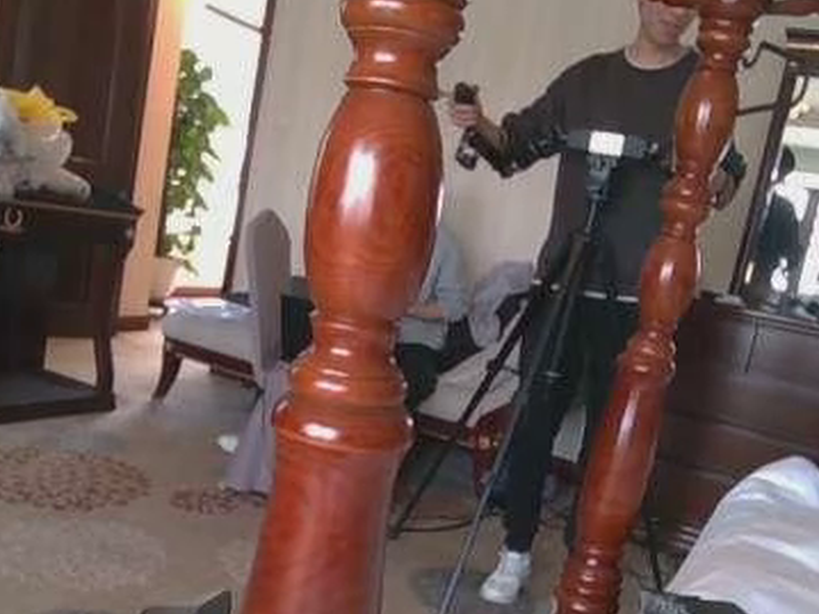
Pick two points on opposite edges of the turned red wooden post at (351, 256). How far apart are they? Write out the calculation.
Actual span ≈ 7.0 cm
Edge pixels: (307, 249), (424, 268)
Span in pixels = sqrt((424 - 307)^2 + (268 - 249)^2) = 119 px
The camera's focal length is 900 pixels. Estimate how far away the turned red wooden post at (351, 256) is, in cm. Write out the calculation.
Depth = focal length * actual span / span in pixels = 900 * 7.0 / 119 = 52.9 cm
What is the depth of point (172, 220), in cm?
570.9
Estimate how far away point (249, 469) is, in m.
2.88
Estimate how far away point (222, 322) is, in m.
3.73
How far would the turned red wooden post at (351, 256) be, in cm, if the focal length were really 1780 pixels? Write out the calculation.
Depth = focal length * actual span / span in pixels = 1780 * 7.0 / 119 = 104.7 cm
